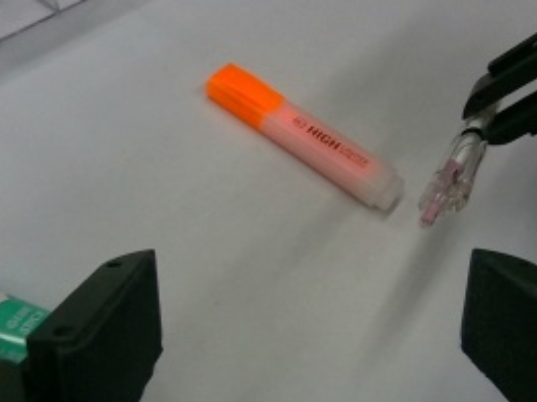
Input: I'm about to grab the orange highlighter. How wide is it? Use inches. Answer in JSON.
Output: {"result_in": 0.9}
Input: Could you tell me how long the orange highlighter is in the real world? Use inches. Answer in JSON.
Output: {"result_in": 4.8}
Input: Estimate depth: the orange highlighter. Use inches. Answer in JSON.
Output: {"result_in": 9.1}
